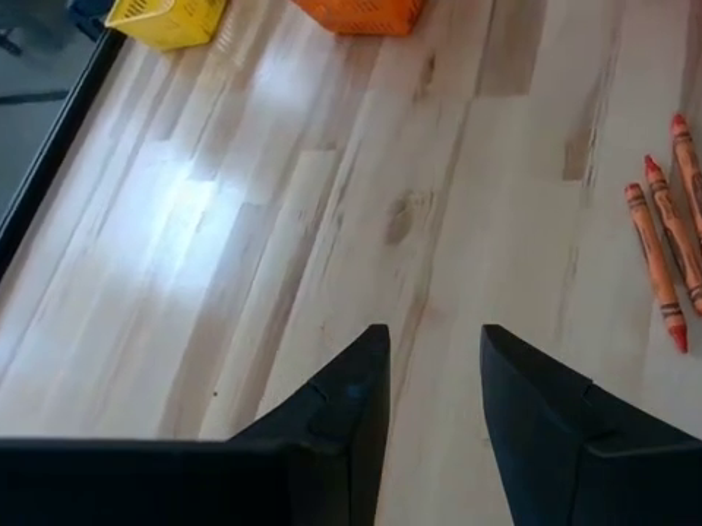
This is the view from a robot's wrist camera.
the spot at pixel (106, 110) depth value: 59 cm.
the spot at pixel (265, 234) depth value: 38 cm.
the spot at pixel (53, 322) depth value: 48 cm.
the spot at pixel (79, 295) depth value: 47 cm.
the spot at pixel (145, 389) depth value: 38 cm.
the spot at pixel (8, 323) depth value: 52 cm.
